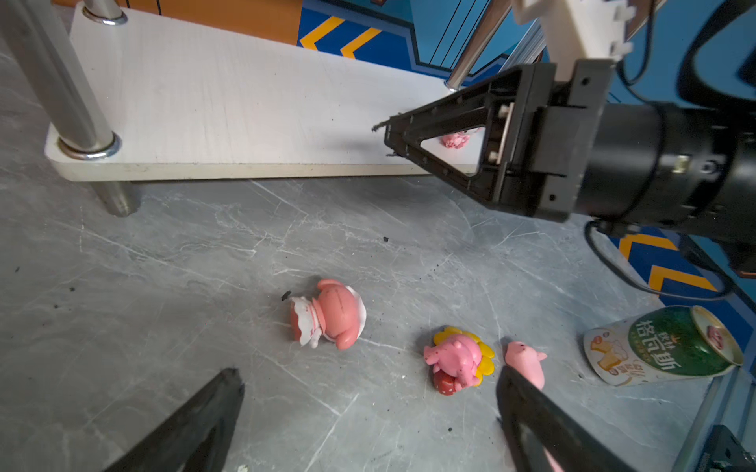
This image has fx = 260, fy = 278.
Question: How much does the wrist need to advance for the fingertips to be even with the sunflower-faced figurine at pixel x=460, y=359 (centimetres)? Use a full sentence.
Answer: Depth-wise, along the approach, the sunflower-faced figurine at pixel x=460, y=359 lies in front of the fingers by 9.4 cm.

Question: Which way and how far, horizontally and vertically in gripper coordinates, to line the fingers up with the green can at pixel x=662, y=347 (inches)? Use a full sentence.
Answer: To center the green can at pixel x=662, y=347 on the tool axis, the gripper moves 12.1 in to the right and 5.3 in down.

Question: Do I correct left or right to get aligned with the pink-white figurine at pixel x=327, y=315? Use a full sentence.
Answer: To bring the tool in line with the pink-white figurine at pixel x=327, y=315, nudge it left.

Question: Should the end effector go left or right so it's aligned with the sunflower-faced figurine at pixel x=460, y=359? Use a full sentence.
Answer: To grasp the sunflower-faced figurine at pixel x=460, y=359, the jaws have to slide right.

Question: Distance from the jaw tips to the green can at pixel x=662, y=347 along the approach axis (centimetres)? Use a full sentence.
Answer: The green can at pixel x=662, y=347 lies ahead of the gripper tips, along the gripper axis, by 12.9 cm.

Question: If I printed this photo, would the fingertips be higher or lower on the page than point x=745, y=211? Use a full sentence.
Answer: The fingertips are lower in the photo.

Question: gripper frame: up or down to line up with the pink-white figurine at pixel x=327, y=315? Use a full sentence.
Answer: To aim directly at the pink-white figurine at pixel x=327, y=315, the end effector must shift, in its own frame, down.

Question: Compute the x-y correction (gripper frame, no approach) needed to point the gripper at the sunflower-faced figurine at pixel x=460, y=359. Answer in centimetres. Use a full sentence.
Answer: The in-plane displacement from the gripper axis to the sunflower-faced figurine at pixel x=460, y=359 amounts to 8.0 cm to the right and 10.5 cm down.

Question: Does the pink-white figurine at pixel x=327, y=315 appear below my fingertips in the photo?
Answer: No.

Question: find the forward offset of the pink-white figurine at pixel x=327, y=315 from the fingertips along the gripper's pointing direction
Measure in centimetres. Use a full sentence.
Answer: The forward distance from the fingertips along the gripper's axis to the pink-white figurine at pixel x=327, y=315 is 10.2 cm.

